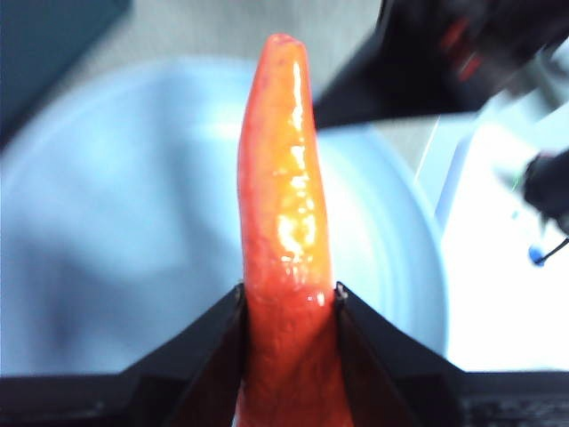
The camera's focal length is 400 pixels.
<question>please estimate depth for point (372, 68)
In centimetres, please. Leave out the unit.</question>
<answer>18</answer>
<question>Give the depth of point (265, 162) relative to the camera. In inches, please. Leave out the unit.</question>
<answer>5</answer>
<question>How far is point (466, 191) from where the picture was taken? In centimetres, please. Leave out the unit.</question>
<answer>35</answer>
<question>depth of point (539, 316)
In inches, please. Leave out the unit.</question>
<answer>13</answer>
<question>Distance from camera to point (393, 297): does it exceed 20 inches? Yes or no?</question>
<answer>no</answer>
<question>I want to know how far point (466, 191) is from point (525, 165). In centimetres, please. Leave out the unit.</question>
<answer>8</answer>
